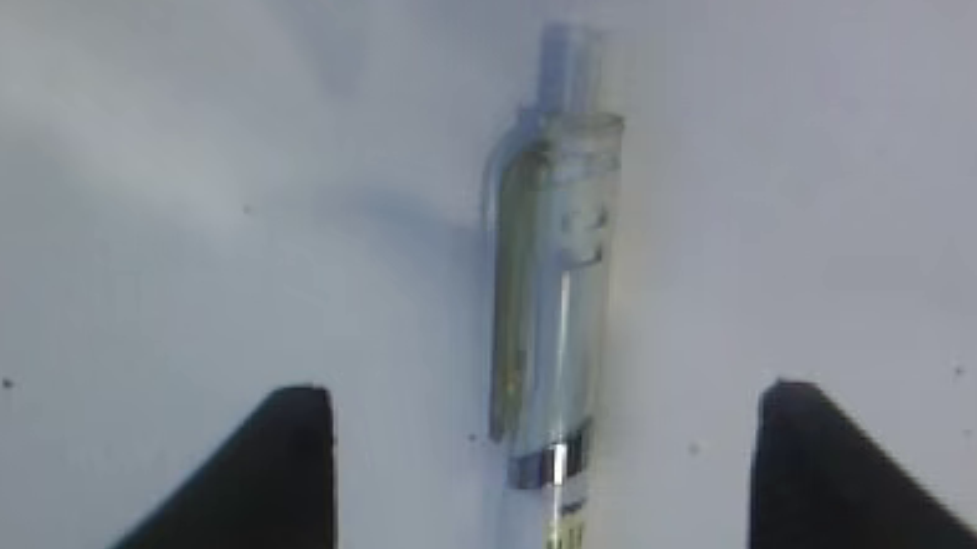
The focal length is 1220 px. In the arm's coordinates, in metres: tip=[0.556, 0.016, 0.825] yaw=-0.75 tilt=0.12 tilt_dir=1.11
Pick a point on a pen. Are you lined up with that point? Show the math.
Pen: pixel (548, 314)
Going straight down, the gripper lands at: (552, 310)
Error right in the image ≈ -0.001 m
Error up in the image ≈ -0.001 m
Image right, in the arm's axes = (cos(yaw), sin(yaw)) = (cos(-0.75), sin(-0.75)) = (0.732, -0.682)
Image up, in the arm's axes = (-sin(yaw), cos(yaw)) = (0.682, 0.732)
Move = error right × image right + error up × image up = -0.001 × (0.732, -0.682) + (-0.001) × (0.682, 0.732) = (-0.001, 0.000) m
New position = tip + move = (0.556, 0.016) + (-0.001, 0.000) = (0.555, 0.016) m
Distance to move = √((-0.001)² + 0.000²) = 0.001 m
Lined up (within 0.02 m)? 0.001 < 0.02, so yes
